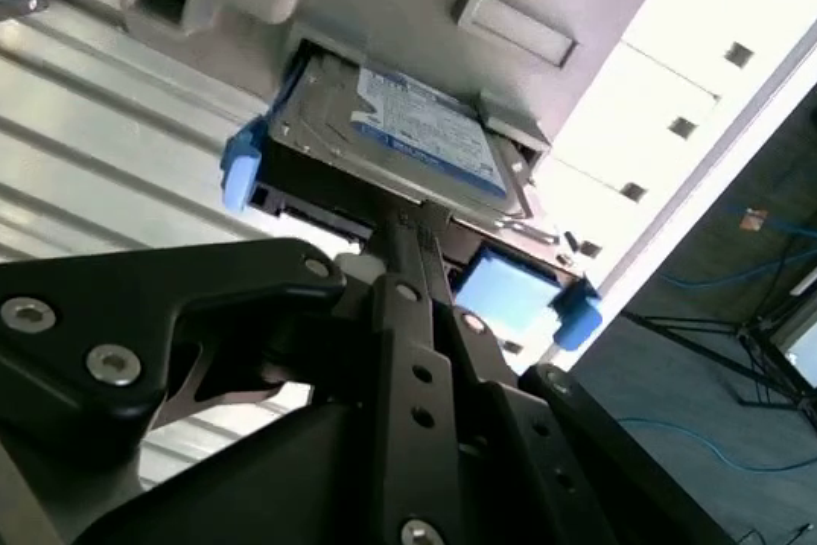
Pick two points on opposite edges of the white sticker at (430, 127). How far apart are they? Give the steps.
Real size ~ 5.8 cm
Endpoints: (357, 93), (492, 156)
Apparent size = sqrt((492 - 357)**2 + (156 - 93)**2) = 149 px
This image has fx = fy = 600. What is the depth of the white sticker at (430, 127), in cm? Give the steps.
Depth = focal length * real size / apparent size = 600 * 5.8 / 149 = 23.4 cm
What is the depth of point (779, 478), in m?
1.62
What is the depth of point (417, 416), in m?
0.09
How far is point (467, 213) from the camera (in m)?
0.17
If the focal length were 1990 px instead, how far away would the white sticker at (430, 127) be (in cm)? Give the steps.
Depth = focal length * real size / apparent size = 1990 * 5.8 / 149 = 77.5 cm
